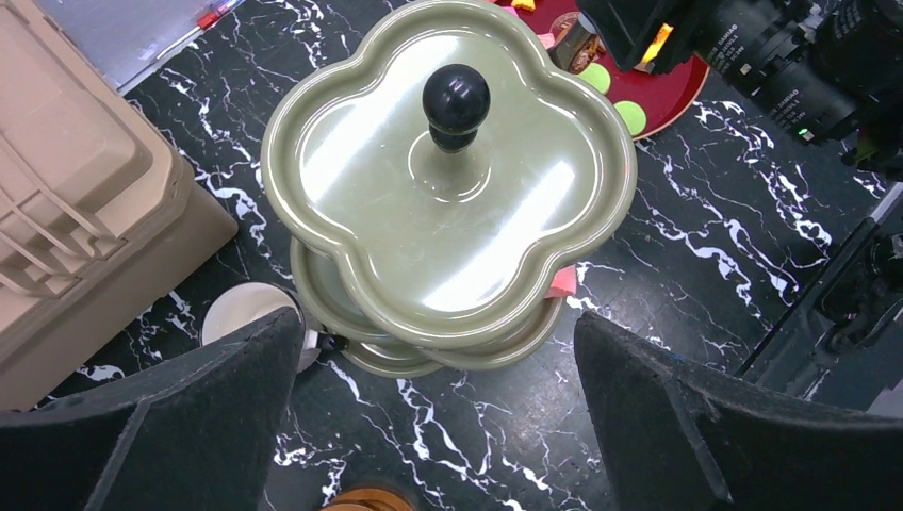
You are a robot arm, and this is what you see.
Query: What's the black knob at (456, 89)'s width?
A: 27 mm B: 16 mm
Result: A
